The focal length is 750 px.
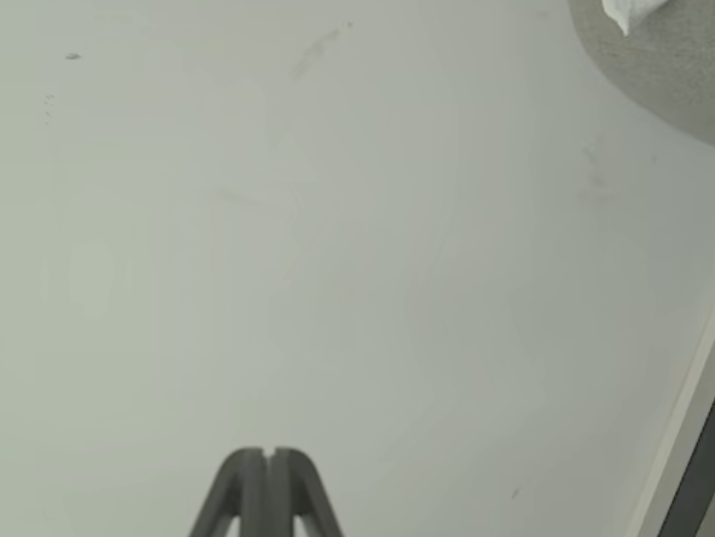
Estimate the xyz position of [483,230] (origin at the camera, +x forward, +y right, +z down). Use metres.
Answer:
(0.603, 0.093, -0.027)

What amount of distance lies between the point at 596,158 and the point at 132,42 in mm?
345

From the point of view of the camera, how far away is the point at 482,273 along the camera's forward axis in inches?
24.12

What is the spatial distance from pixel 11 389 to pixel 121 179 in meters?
0.20

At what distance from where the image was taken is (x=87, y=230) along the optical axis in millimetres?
553

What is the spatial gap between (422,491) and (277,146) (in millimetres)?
327

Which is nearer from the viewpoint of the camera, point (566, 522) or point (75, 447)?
point (75, 447)

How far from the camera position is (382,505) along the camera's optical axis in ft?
2.16

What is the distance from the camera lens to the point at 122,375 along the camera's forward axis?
587 mm

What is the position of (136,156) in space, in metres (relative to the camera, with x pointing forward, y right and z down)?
(0.546, -0.161, -0.080)

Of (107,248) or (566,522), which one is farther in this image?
(566,522)

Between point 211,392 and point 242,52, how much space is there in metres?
0.26

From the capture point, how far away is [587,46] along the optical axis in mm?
411

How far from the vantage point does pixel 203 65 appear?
53.7cm

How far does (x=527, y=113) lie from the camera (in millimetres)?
584

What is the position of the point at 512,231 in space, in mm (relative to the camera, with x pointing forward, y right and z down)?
(606, 116, -26)

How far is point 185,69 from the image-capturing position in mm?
536

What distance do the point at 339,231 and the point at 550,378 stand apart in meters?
0.23

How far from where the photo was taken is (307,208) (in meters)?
0.57

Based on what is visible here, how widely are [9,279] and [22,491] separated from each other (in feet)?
0.63

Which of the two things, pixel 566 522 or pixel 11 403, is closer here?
pixel 11 403
